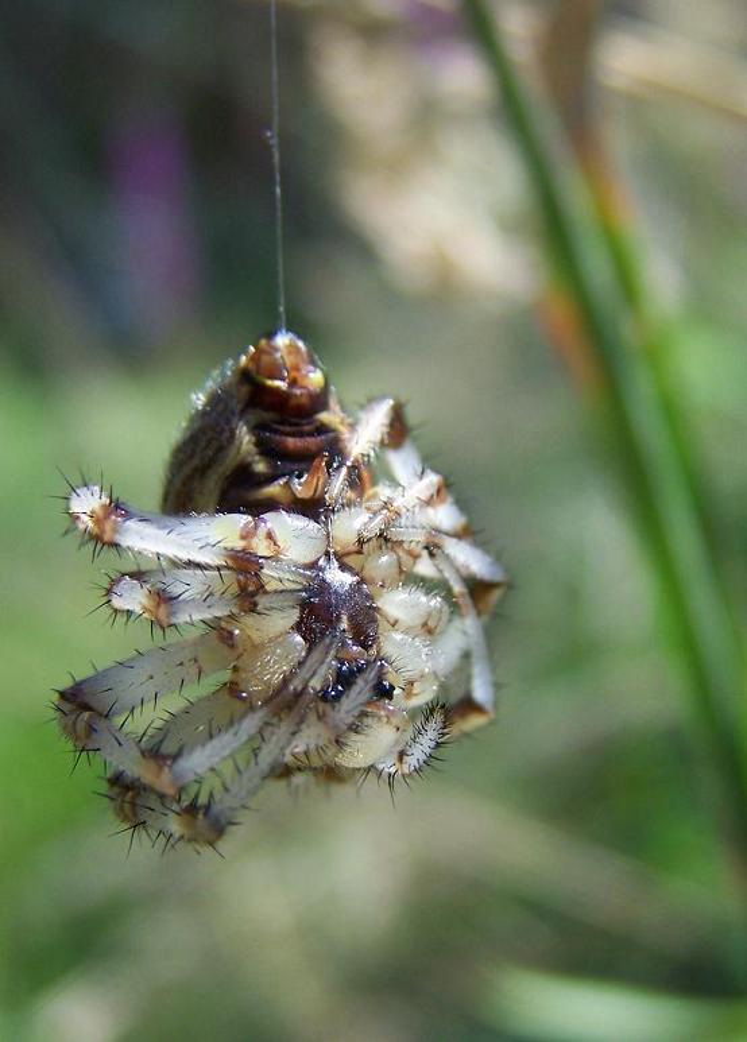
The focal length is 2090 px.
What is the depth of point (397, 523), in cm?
7.3
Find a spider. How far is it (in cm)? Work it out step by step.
Location: (283, 601)
Opposite edges: (186, 840), (376, 399)
Span in pixels = √((376 - 186)² + (840 - 399)²) = 480 px
Physical span ≈ 1.7 cm
Depth = focal length × physical span / span in pixels = 2090 × 1.7 / 480 = 7.4 cm
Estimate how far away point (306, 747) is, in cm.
7.2
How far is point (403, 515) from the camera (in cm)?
7.4
